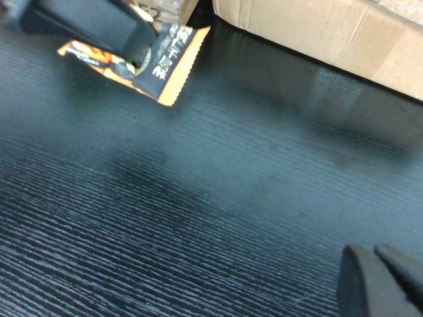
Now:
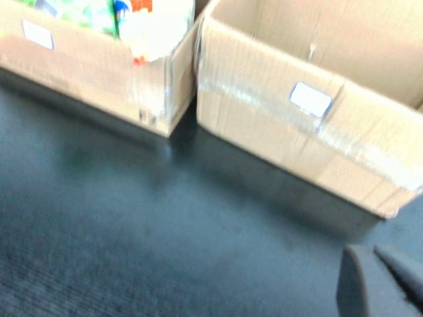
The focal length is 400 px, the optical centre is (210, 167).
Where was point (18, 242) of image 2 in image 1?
[9, 179]
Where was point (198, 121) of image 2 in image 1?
[215, 12]
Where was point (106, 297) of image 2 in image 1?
[120, 238]
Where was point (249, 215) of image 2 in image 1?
[288, 129]
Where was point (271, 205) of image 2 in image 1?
[316, 114]
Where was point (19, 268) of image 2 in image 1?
[14, 210]
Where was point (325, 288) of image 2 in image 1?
[390, 212]
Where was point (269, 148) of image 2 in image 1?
[311, 38]
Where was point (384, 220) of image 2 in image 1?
out of view
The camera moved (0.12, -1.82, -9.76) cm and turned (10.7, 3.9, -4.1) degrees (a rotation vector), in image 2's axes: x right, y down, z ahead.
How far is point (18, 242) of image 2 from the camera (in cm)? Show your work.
Same point in image 1: (9, 179)
Lens distortion: small
With the camera's turn undone = (9, 179) rotated by (-10.7, -3.9, 4.1) degrees = (-34, 240)
Parallax in x = -34 − 18 = -52 px
Pixels from centre = -34 − 210 = -244 px
Depth = (focal length × move right − pixels from centre × move ahead) / parallax = (400 × 0.12 − (-244) × (-9.76)) / (-52) = (48 − 2381.44) / (-52) = -2333.44 / (-52) = 44.9 cm
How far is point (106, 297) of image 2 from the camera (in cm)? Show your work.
Same point in image 1: (120, 238)
Lens distortion: small
With the camera's turn undone = (120, 238) rotated by (-10.7, -3.9, 4.1) degrees = (77, 313)
Parallax in x = 77 − 106 = -29 px
Pixels from centre = 77 − 210 = -133 px
Depth = (focal length × move right − pixels from centre × move ahead) / parallax = (400 × 0.12 − (-133) × (-9.76)) / (-29) = (48 − 1298.08) / (-29) = -1250.08 / (-29) = 43.1 cm
